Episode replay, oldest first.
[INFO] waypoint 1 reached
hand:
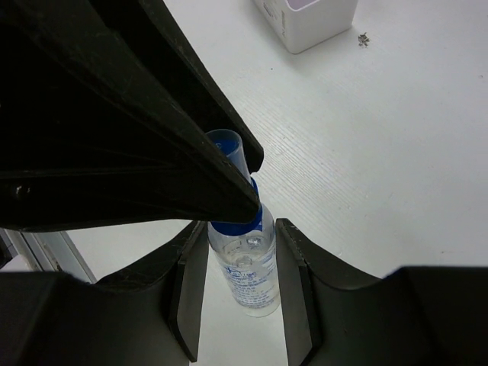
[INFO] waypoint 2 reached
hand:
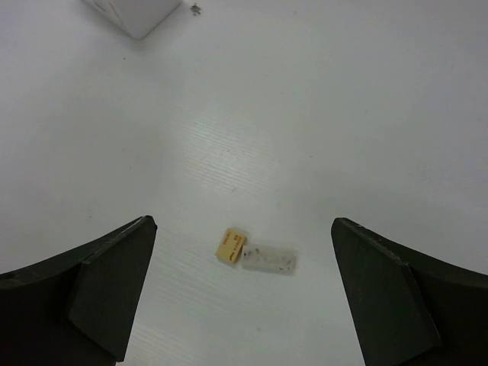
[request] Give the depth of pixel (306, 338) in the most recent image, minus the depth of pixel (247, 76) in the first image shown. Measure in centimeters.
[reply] -9.7 centimeters
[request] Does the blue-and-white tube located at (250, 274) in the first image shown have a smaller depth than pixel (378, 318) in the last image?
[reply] no
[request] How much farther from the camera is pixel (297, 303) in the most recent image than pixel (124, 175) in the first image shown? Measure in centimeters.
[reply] 21.3 centimeters
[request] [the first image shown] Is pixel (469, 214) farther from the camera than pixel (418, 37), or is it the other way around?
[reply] pixel (418, 37)
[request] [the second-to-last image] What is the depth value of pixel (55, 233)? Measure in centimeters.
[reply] 36.0 centimeters
